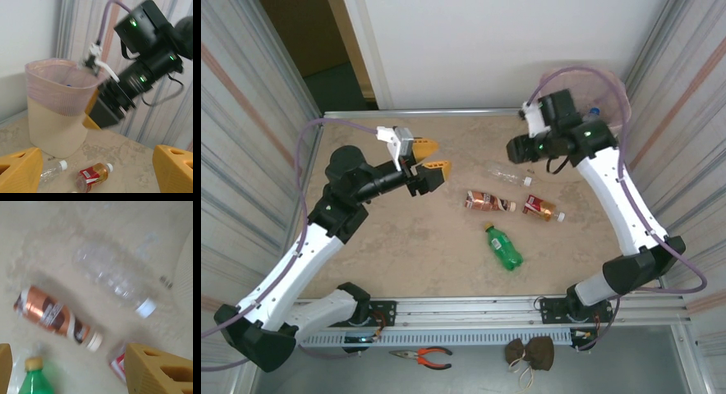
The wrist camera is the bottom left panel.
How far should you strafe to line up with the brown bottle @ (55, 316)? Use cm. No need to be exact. left by 2
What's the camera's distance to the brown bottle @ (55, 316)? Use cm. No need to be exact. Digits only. 34
